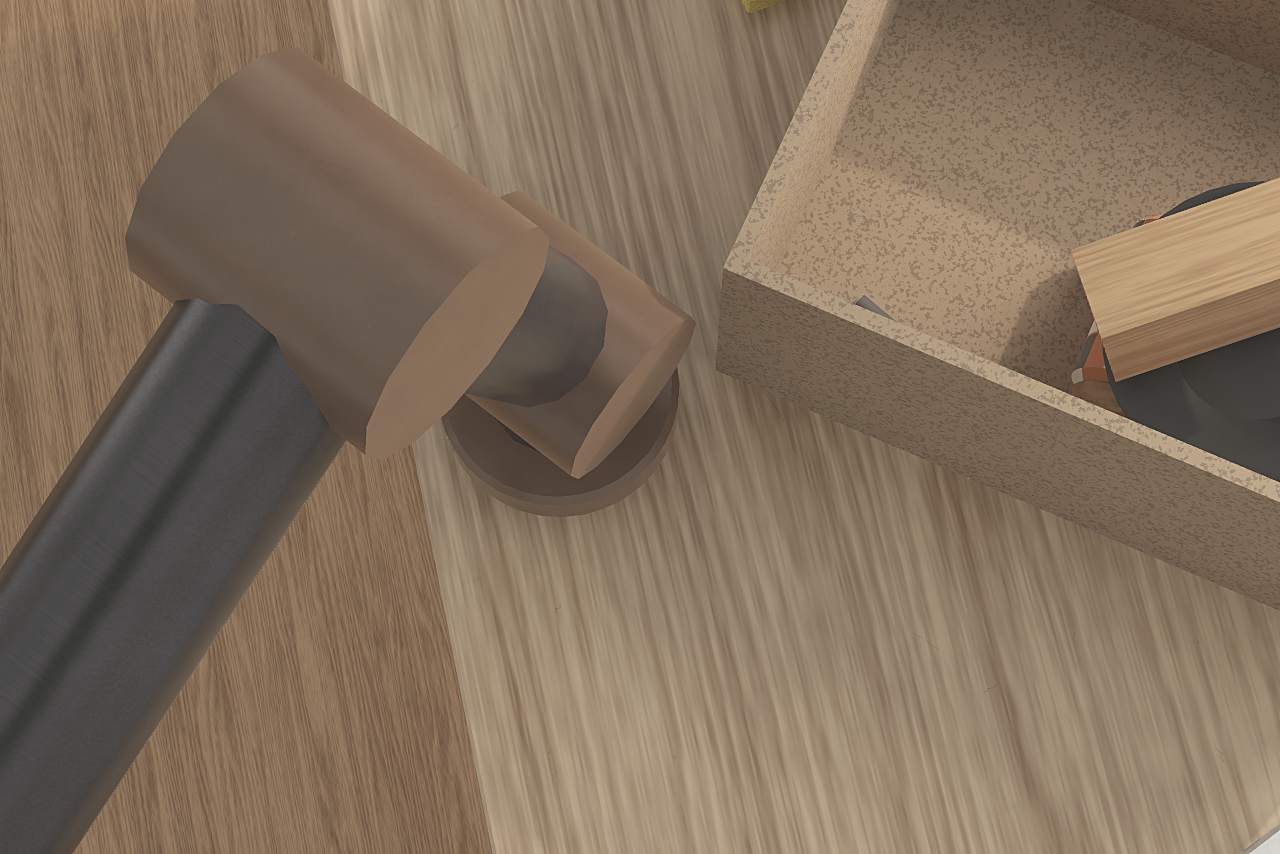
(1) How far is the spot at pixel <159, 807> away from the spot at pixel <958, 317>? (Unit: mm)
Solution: 932 millimeters
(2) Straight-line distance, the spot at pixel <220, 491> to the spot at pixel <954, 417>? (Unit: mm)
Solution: 478 millimeters
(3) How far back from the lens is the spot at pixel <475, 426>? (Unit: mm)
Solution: 1161 millimeters
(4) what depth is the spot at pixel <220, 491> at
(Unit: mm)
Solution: 727 millimeters
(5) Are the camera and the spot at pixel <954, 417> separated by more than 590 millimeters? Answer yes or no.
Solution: Yes
